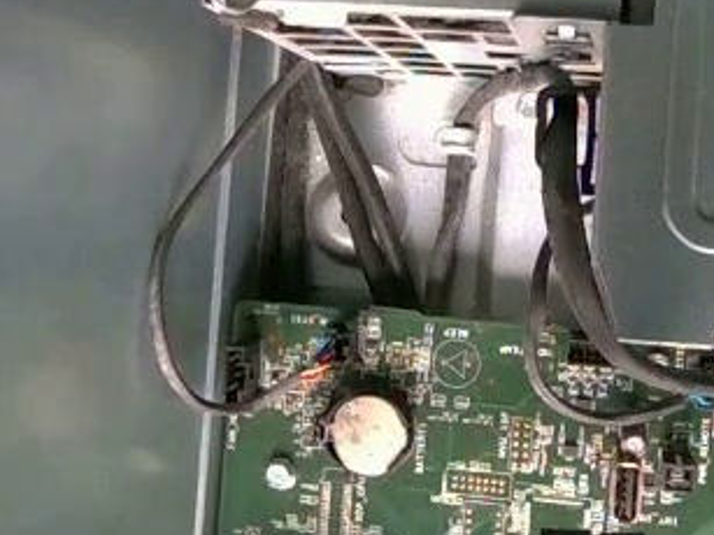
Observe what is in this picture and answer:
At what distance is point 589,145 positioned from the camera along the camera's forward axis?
0.541 ft

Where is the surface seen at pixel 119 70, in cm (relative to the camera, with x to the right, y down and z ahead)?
(-4.7, -4.0, 19.2)

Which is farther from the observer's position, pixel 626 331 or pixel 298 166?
pixel 298 166

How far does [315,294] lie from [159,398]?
0.056m

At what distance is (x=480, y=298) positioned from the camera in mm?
250

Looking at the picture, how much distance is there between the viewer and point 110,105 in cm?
19.0

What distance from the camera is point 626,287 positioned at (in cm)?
14.6

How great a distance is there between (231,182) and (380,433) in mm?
75

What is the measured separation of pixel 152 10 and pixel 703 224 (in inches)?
4.92

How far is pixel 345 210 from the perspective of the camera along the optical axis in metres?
0.253

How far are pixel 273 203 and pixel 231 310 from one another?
3.2 centimetres

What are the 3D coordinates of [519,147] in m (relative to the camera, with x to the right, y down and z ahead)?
(0.044, -0.032, 0.244)

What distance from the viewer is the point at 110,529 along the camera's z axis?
21.1 centimetres

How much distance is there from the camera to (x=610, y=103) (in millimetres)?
145

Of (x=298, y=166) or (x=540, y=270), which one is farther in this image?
(x=298, y=166)

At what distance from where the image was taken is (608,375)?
0.747 ft

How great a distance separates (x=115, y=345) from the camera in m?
0.204

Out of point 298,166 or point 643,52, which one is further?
point 298,166

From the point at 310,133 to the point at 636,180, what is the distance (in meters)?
0.130

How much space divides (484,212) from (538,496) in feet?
0.245

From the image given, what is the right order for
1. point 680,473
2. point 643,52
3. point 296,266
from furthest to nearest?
point 296,266 > point 680,473 > point 643,52

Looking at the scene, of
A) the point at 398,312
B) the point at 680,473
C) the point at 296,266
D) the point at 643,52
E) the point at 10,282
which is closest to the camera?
the point at 643,52

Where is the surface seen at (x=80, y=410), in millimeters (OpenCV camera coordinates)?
(-53, 27, 193)
